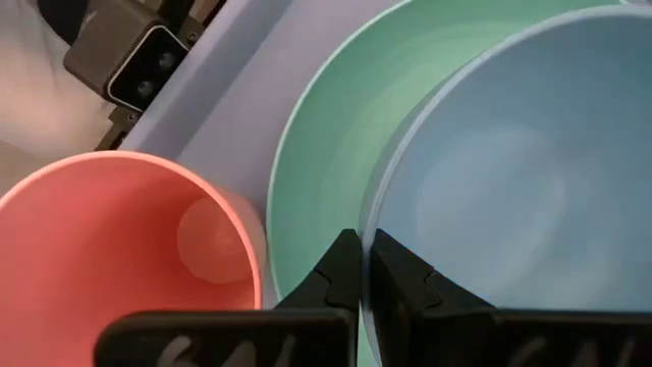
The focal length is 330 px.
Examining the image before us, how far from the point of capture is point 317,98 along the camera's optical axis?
0.17 meters

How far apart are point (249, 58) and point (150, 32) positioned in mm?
55

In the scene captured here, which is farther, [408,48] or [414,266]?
[408,48]

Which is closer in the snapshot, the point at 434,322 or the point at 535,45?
the point at 434,322

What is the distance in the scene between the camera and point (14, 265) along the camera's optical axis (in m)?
0.10

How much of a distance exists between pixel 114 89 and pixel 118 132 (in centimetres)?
4.8

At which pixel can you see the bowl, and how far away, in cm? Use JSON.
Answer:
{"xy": [498, 174], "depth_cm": 13.6}

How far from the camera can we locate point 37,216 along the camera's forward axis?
0.321ft

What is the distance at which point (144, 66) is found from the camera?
0.16m

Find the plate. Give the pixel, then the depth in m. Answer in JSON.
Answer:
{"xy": [317, 153], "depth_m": 0.182}

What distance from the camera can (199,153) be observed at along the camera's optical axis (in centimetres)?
19.2

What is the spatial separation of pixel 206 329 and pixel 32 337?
4.02 inches

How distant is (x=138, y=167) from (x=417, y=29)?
153mm

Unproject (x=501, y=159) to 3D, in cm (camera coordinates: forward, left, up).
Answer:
(13.4, -7.1, 1.0)

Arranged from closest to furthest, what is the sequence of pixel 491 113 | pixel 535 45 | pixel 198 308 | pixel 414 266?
1. pixel 414 266
2. pixel 535 45
3. pixel 491 113
4. pixel 198 308

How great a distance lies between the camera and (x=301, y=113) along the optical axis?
17.1cm

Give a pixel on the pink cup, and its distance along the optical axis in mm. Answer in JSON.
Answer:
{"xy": [123, 245], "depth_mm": 143}

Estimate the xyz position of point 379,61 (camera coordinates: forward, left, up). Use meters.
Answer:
(0.180, -0.028, 0.067)

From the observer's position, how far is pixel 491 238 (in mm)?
141

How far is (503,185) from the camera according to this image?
5.41 inches
